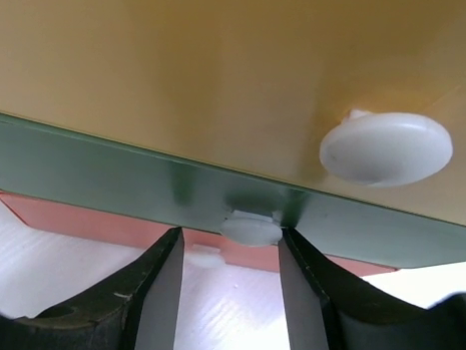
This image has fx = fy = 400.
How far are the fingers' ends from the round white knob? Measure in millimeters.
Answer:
91 mm
